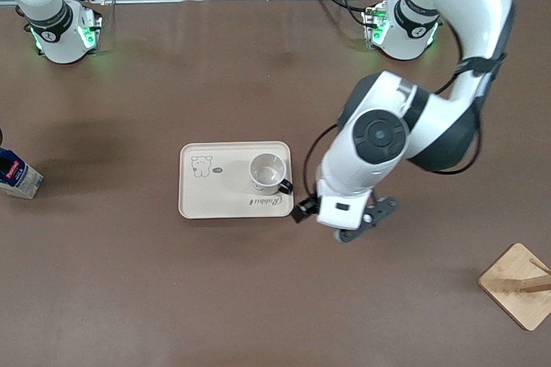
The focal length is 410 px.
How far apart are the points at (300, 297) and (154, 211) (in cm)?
44.1
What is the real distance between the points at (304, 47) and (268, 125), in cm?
29.4
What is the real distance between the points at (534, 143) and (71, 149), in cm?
131.3
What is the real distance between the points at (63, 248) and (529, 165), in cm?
128.1
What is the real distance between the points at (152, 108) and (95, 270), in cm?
49.2
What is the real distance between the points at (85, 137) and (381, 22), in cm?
94.6
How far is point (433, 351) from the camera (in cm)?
97.9
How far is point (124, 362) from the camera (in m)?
0.979
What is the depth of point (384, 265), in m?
1.049
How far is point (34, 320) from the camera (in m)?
1.018
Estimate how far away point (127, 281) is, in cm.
104.8
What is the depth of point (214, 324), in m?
1.010
